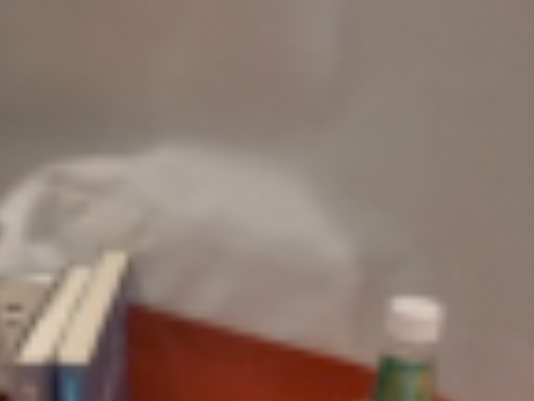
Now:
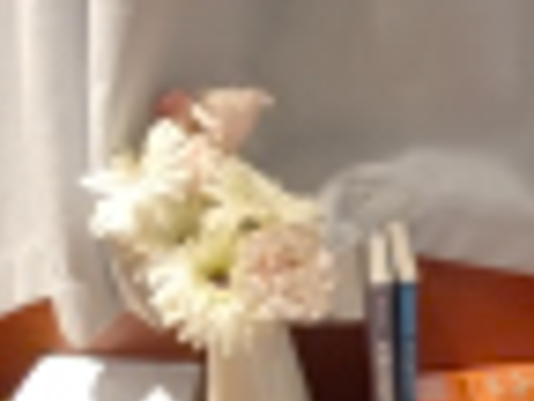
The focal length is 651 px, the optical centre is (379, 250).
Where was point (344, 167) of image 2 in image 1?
[54, 158]
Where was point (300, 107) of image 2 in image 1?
[7, 65]
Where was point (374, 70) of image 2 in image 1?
[118, 16]
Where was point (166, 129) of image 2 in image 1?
out of view
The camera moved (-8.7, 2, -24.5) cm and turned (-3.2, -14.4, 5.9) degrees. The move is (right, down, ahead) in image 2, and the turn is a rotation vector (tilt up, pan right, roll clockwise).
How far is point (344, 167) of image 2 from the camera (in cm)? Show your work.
In image 1: (54, 158)
Lens distortion: too large to triangulate
Depth by eye ≈ 69.8 cm
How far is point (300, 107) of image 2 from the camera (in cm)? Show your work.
In image 1: (7, 65)
Lens distortion: too large to triangulate
Depth by eye ≈ 68.8 cm
